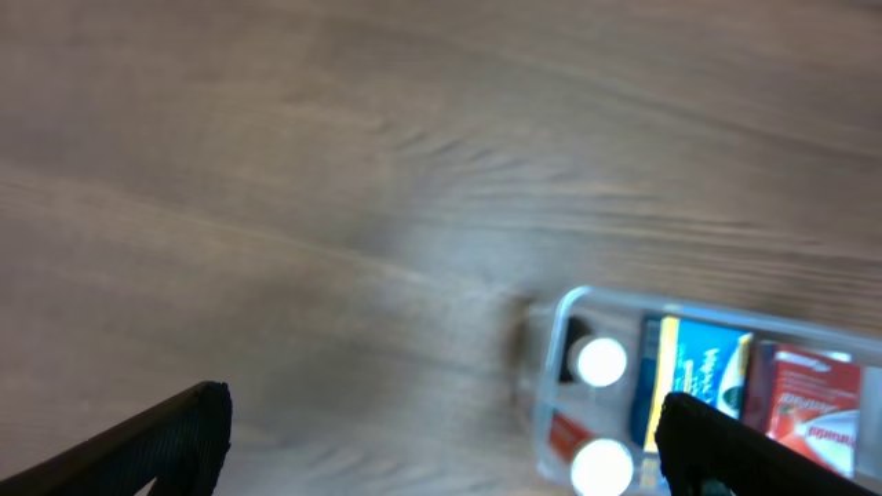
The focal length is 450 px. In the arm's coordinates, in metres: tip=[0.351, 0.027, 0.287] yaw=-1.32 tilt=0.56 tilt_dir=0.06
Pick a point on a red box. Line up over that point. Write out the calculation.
Red box: at (804, 391)
Spot straight below the gripper: (400, 318)
Error right in the picture ≈ 0.310 m
Error up in the picture ≈ -0.052 m
Picture right, in the arm's axes = (cos(yaw), sin(yaw)) = (cos(-1.32), sin(-1.32)) = (0.248, -0.969)
Picture up, in the arm's axes = (-sin(yaw), cos(yaw)) = (0.969, 0.248)
Move = error right × picture right + error up × picture up = 0.310 × (0.248, -0.969) + (-0.052) × (0.969, 0.248) = (0.026, -0.313) m
Target = tip + move = (0.351, 0.027) + (0.026, -0.313) = (0.377, -0.286) m
Distance to move = √(0.026² + (-0.313)²) = 0.314 m
Already lined up (within 0.02 m)? 0.314 ≥ 0.02, so no
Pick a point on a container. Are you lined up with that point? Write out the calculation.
Container: at (596, 415)
Spot straight below the gripper: (400, 318)
Error right in the picture ≈ 0.176 m
Error up in the picture ≈ -0.086 m
Picture right, in the arm's axes = (cos(yaw), sin(yaw)) = (cos(-1.32), sin(-1.32)) = (0.248, -0.969)
Picture up, in the arm's axes = (-sin(yaw), cos(yaw)) = (0.969, 0.248)
Move = error right × picture right + error up × picture up = 0.176 × (0.248, -0.969) + (-0.086) × (0.969, 0.248) = (-0.040, -0.192) m
Target = tip + move = (0.351, 0.027) + (-0.040, -0.192) = (0.311, -0.165) m
Distance to move = √((-0.040)² + (-0.192)²) = 0.196 m
Lined up (within 0.02 m)? 0.196 ≥ 0.02, so no
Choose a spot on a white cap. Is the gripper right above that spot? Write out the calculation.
White cap: at (601, 473)
Spot straight below the gripper: (400, 318)
Error right in the picture ≈ 0.112 m
Error up in the picture ≈ -0.078 m
Picture right, in the arm's axes = (cos(yaw), sin(yaw)) = (cos(-1.32), sin(-1.32)) = (0.248, -0.969)
Picture up, in the arm's axes = (-sin(yaw), cos(yaw)) = (0.969, 0.248)
Move = error right × picture right + error up × picture up = 0.112 × (0.248, -0.969) + (-0.078) × (0.969, 0.248) = (-0.048, -0.128) m
Target = tip + move = (0.351, 0.027) + (-0.048, -0.128) = (0.303, -0.101) m
Distance to move = √((-0.048)² + (-0.128)²) = 0.137 m
Lined up (within 0.02 m)? 0.137 ≥ 0.02, so no
